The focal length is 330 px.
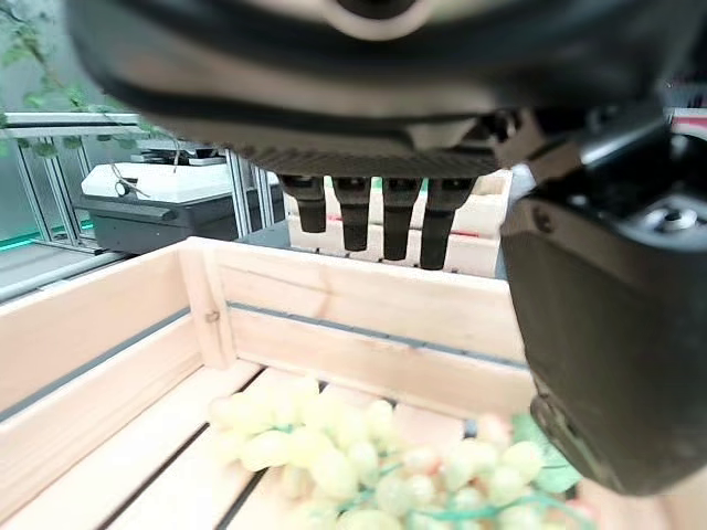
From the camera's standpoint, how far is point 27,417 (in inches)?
8.59

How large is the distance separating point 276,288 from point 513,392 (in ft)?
0.74

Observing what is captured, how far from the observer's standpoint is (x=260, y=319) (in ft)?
1.10

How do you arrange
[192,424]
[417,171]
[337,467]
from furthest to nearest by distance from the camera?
[192,424] → [337,467] → [417,171]

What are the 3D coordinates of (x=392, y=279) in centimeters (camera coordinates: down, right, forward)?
(0.5, 1.9, 27.7)

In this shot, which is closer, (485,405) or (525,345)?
(525,345)

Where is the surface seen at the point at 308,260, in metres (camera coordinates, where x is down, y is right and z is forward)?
(-0.012, -0.054, 0.298)

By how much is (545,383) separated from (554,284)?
0.111ft

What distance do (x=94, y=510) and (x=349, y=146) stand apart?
0.29m

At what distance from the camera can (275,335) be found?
0.34 metres

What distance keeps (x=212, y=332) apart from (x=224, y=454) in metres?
0.14

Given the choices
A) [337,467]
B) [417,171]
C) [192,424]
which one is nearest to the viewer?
[417,171]

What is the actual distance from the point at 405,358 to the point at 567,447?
8.14 inches

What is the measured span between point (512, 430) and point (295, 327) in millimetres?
204

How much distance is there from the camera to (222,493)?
0.738 ft

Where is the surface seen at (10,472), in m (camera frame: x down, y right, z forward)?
(0.130, -0.234, 0.210)

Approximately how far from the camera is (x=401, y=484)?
0.18 m

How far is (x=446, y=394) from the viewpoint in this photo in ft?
0.96

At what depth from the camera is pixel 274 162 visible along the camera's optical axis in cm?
7.5

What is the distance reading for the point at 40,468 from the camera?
225 mm

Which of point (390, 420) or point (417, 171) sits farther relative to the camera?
point (390, 420)

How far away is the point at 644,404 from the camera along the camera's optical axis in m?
0.07

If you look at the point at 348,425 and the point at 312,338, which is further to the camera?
the point at 312,338
